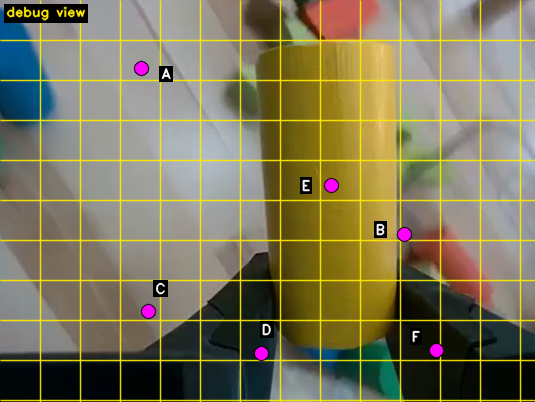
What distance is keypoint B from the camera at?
11.5 in

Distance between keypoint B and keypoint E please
9.3 in

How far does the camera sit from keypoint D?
3.1 in

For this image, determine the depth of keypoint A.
9.8 in

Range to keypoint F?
2.7 in

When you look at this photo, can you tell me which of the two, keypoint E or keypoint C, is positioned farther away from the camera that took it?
keypoint C

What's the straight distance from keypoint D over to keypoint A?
8.6 in

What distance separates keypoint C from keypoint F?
7.5 in

